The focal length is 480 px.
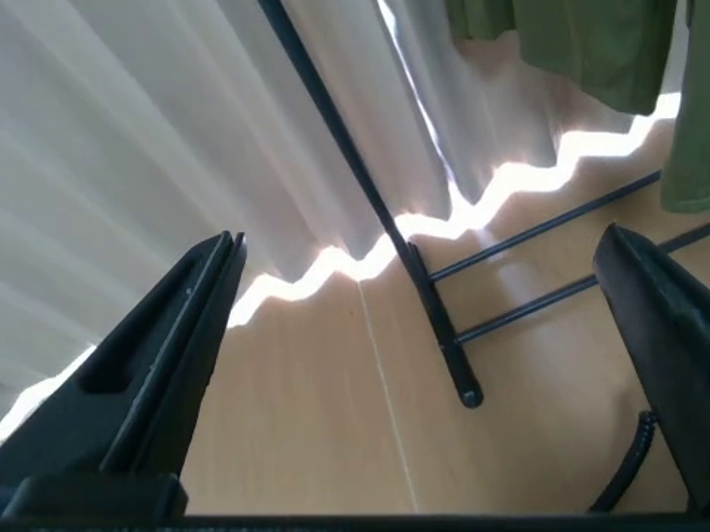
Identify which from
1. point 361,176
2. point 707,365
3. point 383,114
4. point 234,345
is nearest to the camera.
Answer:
point 707,365

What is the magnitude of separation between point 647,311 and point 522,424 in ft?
2.427

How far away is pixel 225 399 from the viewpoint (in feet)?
3.586

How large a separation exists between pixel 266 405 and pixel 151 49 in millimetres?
703

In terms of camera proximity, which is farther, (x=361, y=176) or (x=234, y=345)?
(x=234, y=345)

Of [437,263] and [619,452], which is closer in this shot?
[619,452]

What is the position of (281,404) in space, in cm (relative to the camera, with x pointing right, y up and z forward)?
(-15.3, -29.0, 102.3)

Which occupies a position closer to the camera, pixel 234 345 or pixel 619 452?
pixel 619 452

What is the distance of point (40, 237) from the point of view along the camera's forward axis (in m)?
0.948

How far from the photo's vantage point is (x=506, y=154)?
1023 millimetres

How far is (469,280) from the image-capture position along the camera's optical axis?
38.53 inches

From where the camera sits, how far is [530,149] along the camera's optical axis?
3.290 ft

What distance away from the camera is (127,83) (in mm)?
773

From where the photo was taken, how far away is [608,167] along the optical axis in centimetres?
98.7

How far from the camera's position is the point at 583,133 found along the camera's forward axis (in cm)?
101.3

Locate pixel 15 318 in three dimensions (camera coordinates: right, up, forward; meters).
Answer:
(-0.745, -0.116, 1.092)

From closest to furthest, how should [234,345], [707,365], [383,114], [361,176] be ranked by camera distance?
[707,365] → [361,176] → [383,114] → [234,345]

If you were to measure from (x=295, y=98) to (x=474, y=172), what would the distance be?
0.406 m

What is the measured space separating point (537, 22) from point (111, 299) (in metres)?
1.006

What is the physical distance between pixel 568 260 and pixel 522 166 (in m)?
0.254

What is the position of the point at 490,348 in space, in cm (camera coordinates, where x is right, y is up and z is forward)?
(25.1, -15.2, 88.4)

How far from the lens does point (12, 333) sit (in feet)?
3.691

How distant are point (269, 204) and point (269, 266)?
18.0 centimetres
